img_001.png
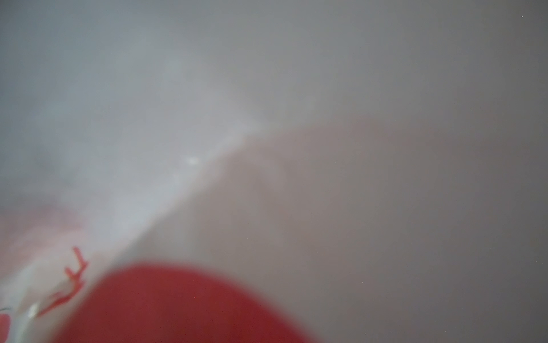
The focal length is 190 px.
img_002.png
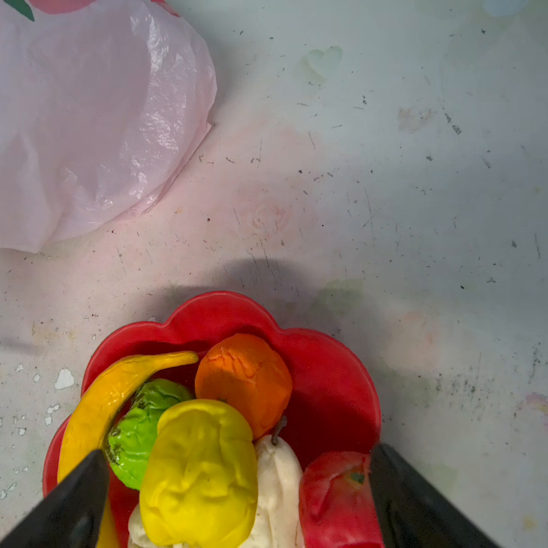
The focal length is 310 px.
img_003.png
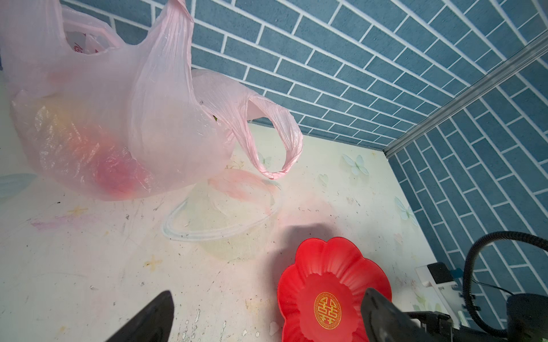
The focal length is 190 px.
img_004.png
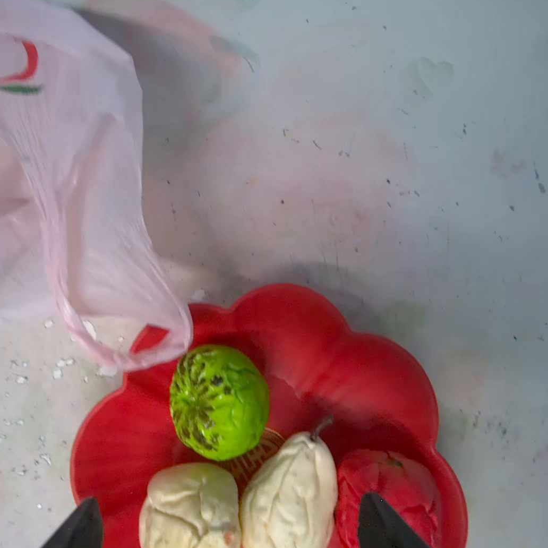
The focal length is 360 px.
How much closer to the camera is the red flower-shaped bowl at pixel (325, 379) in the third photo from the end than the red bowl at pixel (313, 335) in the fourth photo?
2.0 in
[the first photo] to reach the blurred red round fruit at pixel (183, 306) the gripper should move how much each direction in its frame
left 2.5 in, down 1.8 in and forward 0.8 in
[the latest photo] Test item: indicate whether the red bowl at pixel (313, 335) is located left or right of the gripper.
right
